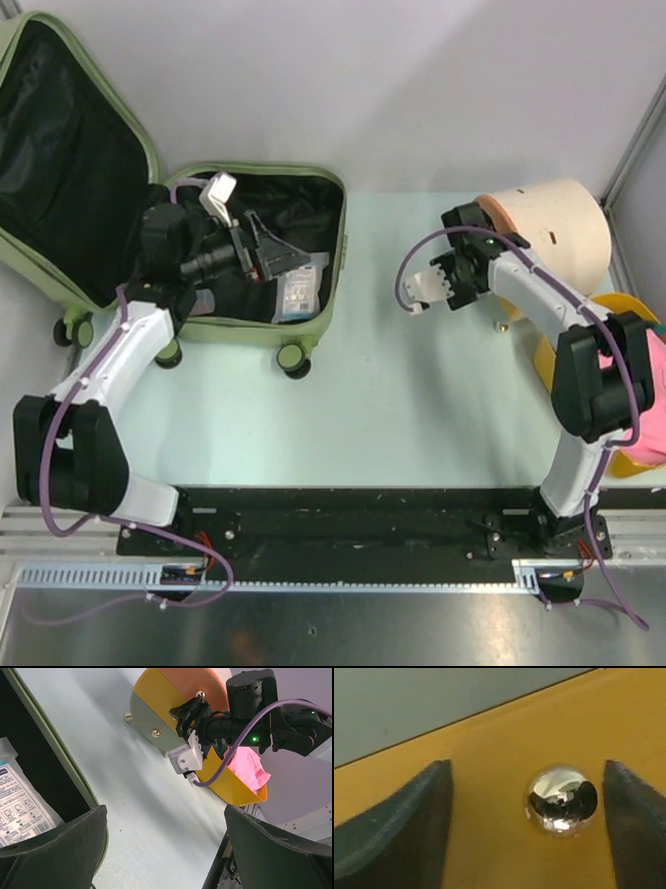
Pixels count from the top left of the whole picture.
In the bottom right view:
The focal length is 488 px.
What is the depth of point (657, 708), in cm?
16.0
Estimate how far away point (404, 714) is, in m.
0.15
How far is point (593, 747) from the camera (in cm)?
15.1
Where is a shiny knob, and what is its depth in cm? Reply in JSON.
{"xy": [561, 798], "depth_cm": 13.6}
